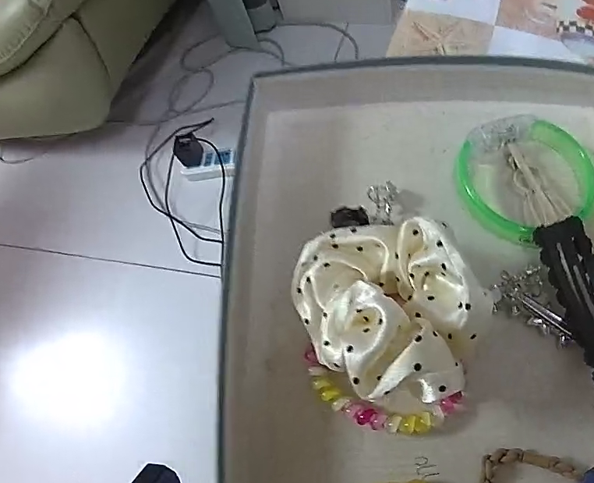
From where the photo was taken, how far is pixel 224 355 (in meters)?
0.203

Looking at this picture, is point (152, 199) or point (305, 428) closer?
point (305, 428)

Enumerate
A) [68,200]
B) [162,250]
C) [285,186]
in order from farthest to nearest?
[68,200]
[162,250]
[285,186]

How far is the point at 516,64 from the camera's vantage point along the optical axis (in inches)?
9.41

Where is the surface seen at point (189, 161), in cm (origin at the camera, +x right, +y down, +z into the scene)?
(-22.4, -17.0, 97.6)

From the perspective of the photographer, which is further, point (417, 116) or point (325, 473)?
point (417, 116)

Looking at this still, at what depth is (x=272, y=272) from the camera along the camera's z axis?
0.250m

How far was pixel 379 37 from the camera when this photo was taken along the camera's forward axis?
1073mm

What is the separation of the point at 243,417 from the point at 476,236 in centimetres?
14.5

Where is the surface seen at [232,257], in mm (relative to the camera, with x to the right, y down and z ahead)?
(-30, 7, 226)

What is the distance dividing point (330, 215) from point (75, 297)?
902mm

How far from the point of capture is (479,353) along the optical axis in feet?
0.679

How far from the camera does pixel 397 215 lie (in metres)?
0.246

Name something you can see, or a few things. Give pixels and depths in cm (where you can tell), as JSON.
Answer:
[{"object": "beaded bracelet", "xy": [380, 413]}, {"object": "green sofa", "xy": [47, 26], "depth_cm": 67.2}, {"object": "black snap clip", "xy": [588, 302], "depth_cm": 19.0}, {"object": "power strip", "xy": [208, 164], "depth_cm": 98.5}, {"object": "cream polka-dot scrunchie", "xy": [380, 311], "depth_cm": 16.6}, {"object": "silver clip", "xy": [521, 302], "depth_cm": 20.7}]

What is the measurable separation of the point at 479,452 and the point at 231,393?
11.5 cm

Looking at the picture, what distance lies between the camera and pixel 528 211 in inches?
9.06

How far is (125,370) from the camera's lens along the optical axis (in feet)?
2.904

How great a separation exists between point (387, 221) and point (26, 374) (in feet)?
3.334
